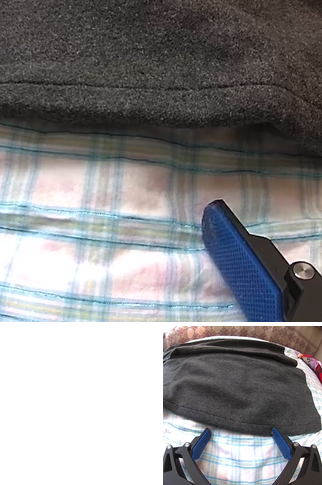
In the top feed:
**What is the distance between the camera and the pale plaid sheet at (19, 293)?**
about 10.3 cm

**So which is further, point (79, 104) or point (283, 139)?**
point (283, 139)

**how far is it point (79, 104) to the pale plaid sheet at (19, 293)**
about 7.5 cm

